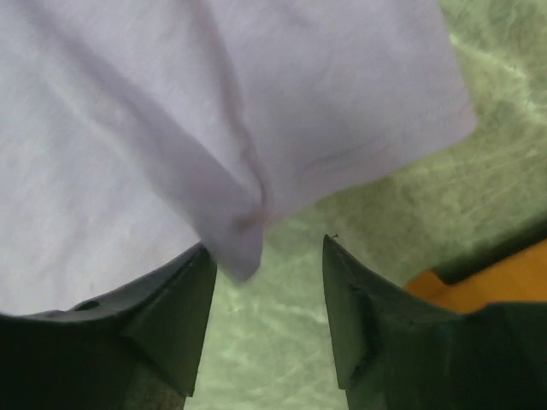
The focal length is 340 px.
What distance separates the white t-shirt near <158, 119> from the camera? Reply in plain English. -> Maybe 5.5 inches.
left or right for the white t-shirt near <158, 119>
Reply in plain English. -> Left, I think.
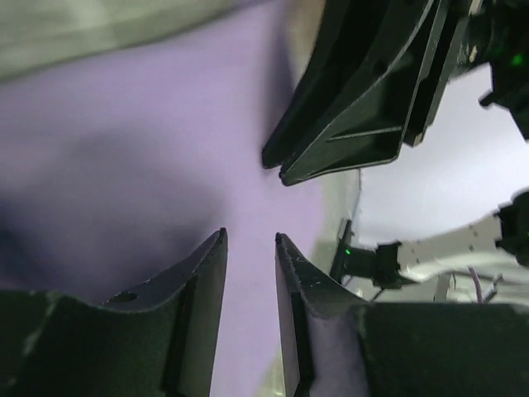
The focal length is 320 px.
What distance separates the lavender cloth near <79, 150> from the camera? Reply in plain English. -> Maybe 4.5 inches.
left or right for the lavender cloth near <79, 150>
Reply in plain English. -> Left, I think.
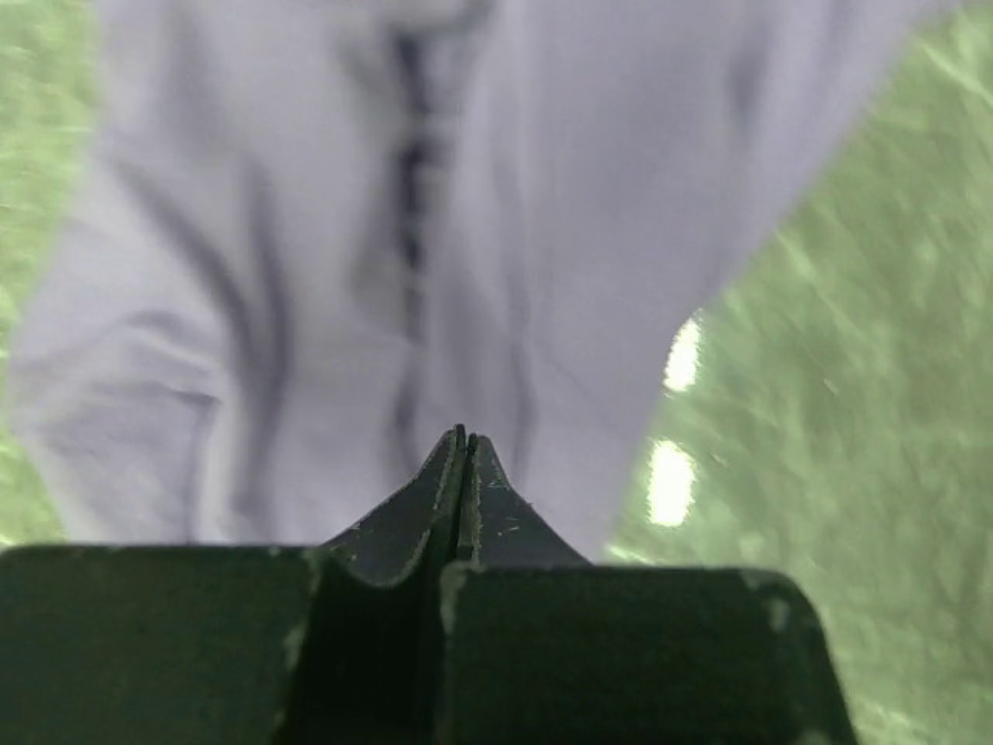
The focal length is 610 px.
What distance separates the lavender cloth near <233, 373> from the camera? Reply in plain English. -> Maybe 7.8 inches.
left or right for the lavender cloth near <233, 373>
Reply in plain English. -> Left, I think.
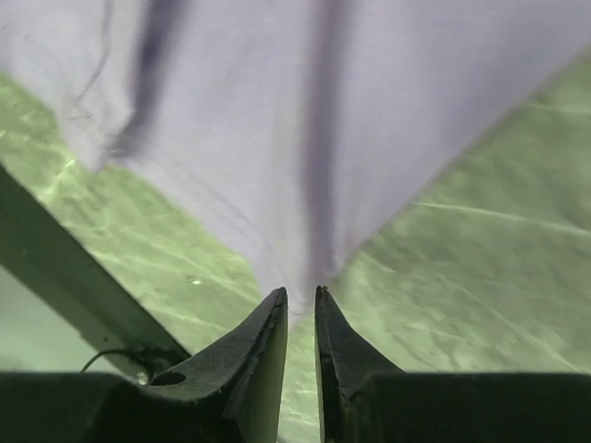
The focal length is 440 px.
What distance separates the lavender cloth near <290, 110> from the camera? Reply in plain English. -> Maybe 5.6 inches.
